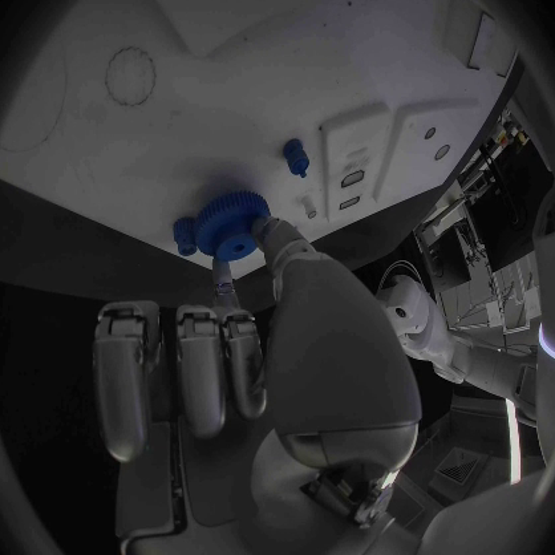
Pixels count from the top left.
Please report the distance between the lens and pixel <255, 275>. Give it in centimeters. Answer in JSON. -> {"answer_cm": 31.3}
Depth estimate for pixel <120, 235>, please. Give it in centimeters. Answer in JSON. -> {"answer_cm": 11.2}
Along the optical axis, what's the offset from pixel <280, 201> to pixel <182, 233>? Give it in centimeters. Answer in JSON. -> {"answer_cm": -3.4}
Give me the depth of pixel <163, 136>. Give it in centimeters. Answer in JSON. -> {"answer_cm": 7.2}
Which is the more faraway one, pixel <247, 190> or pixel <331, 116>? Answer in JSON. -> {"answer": "pixel <247, 190>"}
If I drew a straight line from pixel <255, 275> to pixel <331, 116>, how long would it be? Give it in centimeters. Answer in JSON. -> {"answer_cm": 24.3}
